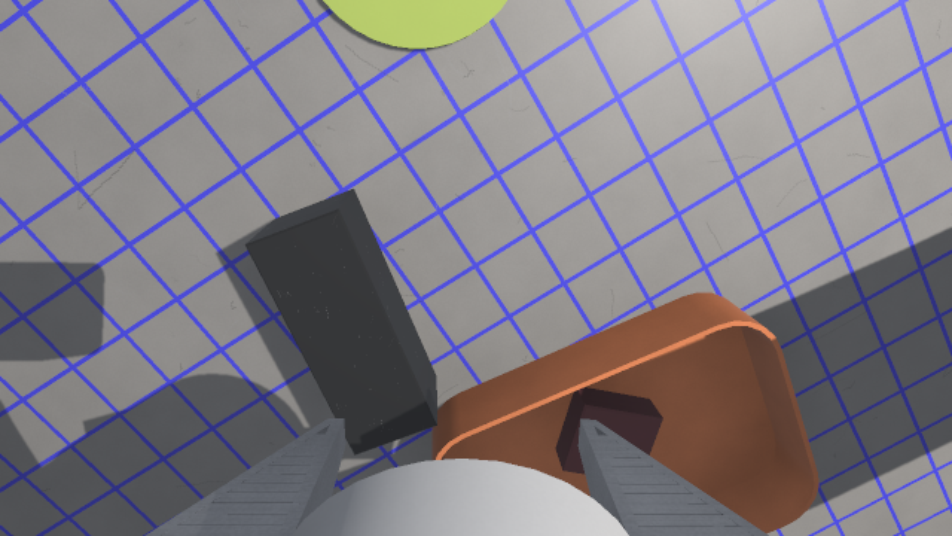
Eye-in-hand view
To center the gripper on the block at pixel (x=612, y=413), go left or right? Right.
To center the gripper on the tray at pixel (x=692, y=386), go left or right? Right.
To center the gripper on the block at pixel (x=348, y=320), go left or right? Left.
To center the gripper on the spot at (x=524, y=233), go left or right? Right.
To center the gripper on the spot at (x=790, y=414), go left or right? Right.
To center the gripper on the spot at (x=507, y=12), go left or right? Right.
